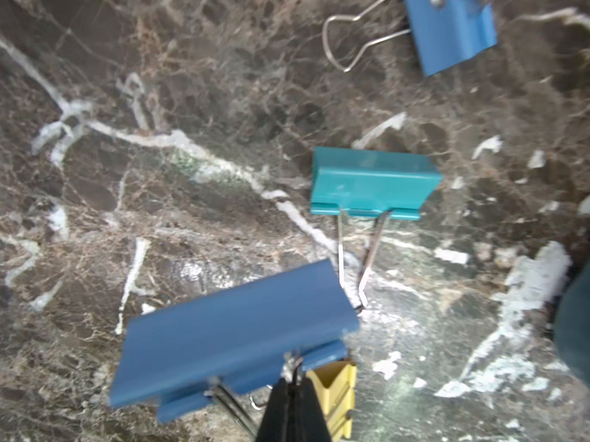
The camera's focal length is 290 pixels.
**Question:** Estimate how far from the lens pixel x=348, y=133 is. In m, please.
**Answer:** 0.128 meters

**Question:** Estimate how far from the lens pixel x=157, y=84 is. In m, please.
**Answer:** 0.120 meters

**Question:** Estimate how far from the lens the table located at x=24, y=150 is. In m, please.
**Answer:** 0.125 meters

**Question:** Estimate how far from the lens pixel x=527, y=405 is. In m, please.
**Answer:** 0.177 meters

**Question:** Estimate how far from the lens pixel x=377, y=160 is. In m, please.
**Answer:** 0.120 meters

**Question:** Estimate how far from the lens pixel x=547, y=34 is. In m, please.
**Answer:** 0.120 meters

